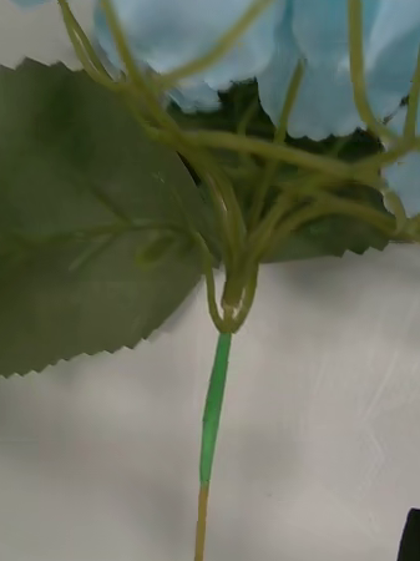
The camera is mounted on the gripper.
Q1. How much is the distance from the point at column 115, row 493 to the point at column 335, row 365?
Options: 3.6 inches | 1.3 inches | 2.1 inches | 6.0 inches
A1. 3.6 inches

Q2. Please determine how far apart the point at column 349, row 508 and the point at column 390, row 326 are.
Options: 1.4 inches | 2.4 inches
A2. 2.4 inches

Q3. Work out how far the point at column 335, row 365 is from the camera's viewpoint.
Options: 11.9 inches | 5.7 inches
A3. 5.7 inches

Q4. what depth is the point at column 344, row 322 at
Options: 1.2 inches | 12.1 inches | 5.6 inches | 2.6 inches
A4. 5.6 inches

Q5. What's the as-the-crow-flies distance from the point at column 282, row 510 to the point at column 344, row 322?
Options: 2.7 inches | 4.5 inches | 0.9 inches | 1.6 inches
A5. 2.7 inches

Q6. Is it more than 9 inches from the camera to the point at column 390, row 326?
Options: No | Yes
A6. No

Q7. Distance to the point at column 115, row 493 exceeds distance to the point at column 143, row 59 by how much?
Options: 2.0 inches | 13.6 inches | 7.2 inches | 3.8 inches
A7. 3.8 inches

